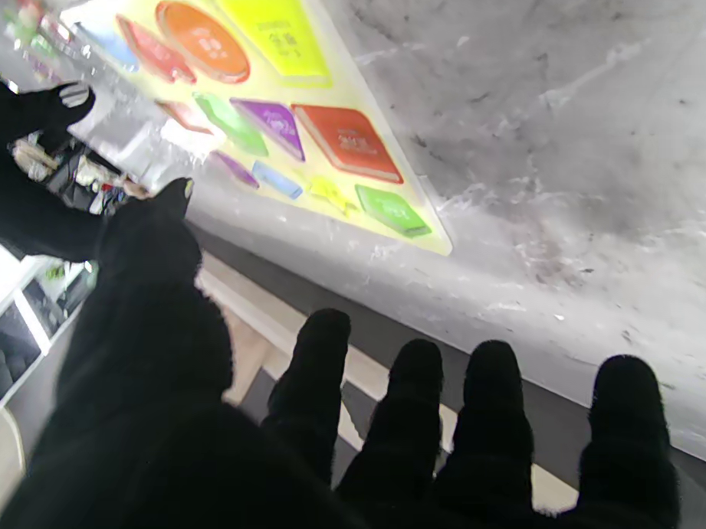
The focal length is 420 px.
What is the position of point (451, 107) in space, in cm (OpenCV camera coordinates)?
(3.4, -5.4, 14.4)

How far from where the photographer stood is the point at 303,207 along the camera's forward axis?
344 mm

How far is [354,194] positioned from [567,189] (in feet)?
0.434

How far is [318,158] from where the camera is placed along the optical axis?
23.6 centimetres

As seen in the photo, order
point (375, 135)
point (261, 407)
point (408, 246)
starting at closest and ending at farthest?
point (375, 135) < point (408, 246) < point (261, 407)

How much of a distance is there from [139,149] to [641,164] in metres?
0.505

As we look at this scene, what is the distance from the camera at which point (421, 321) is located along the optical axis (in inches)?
19.32

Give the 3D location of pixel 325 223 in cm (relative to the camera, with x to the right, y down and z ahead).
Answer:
(-2.3, -3.5, 35.3)

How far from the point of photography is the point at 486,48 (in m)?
0.114

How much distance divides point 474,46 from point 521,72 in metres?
0.015

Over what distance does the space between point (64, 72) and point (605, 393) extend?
1.523 ft

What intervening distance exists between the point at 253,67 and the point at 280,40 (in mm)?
34

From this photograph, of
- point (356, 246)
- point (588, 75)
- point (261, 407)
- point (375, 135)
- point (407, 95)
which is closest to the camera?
point (588, 75)

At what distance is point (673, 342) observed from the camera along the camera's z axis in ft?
0.696

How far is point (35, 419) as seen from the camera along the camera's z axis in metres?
0.795

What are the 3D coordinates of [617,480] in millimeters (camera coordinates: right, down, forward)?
(61, 50, 99)

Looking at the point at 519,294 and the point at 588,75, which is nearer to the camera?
the point at 588,75

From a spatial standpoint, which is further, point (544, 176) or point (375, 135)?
point (375, 135)

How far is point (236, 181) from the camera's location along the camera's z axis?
1.246ft

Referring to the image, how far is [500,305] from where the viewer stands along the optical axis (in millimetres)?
298

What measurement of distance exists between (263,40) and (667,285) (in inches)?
7.51

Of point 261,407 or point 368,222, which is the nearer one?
point 368,222

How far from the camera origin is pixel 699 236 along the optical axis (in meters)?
0.138
